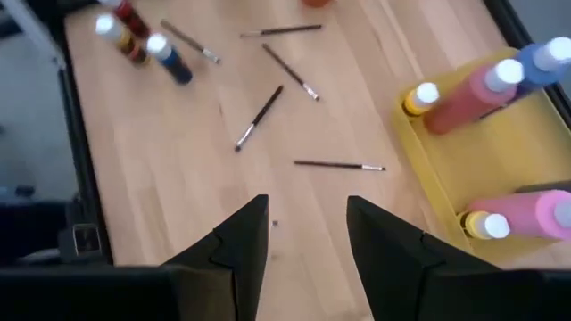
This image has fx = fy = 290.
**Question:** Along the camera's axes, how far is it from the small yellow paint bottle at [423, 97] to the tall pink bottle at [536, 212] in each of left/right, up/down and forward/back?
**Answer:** Right 8.7 cm, then down 13.2 cm, then back 6.4 cm

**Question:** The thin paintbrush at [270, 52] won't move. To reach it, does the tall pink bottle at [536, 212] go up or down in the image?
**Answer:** Up

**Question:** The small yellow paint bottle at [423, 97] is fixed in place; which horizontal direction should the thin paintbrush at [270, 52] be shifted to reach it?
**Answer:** Right

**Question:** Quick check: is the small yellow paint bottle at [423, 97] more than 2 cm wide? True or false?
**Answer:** True

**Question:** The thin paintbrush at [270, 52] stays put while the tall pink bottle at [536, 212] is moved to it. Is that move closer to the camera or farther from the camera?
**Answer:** Farther

